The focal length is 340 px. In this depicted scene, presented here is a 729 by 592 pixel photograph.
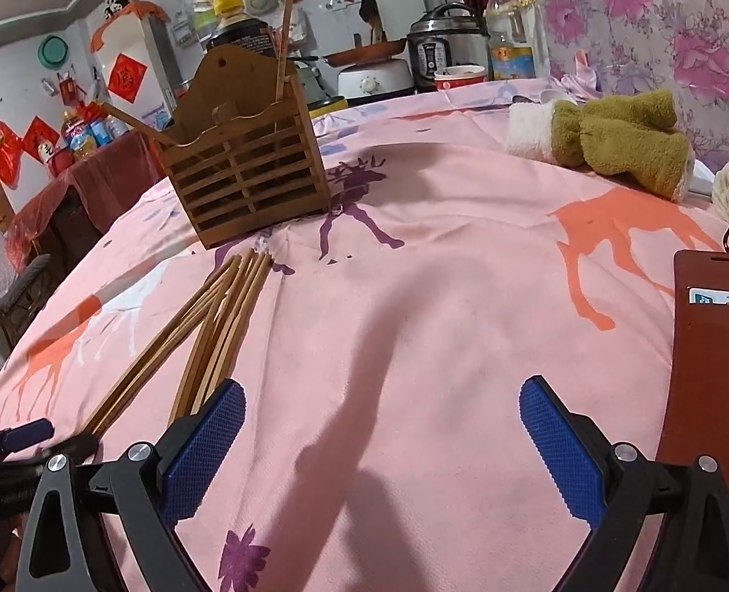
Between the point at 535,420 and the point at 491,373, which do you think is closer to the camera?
the point at 535,420

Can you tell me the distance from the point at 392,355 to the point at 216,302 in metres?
0.15

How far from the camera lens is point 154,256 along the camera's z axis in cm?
34.1

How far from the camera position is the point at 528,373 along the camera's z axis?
13.8cm

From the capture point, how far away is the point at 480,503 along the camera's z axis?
0.337 ft

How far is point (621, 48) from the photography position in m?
0.30

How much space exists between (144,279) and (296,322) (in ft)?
0.79

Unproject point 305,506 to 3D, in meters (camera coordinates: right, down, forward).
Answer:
(-0.025, 0.086, 0.117)

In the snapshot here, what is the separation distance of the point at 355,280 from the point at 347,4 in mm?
2515

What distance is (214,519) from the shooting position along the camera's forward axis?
11.7 centimetres

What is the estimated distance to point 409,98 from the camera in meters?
0.63

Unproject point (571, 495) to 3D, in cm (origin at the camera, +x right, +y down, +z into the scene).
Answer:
(5.2, 5.3, 6.4)

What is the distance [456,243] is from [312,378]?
126 mm

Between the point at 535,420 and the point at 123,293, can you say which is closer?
the point at 535,420

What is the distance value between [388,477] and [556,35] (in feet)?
2.60

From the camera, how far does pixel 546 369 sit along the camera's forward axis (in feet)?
0.45

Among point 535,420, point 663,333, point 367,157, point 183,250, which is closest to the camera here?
point 535,420

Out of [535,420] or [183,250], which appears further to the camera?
[183,250]

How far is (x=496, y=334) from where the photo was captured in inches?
6.26

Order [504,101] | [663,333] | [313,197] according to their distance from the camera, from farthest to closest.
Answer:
1. [504,101]
2. [313,197]
3. [663,333]

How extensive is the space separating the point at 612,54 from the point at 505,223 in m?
0.48

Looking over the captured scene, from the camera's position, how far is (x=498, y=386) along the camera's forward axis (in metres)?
0.14

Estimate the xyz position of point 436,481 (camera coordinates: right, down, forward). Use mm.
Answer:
(27, 72, 114)
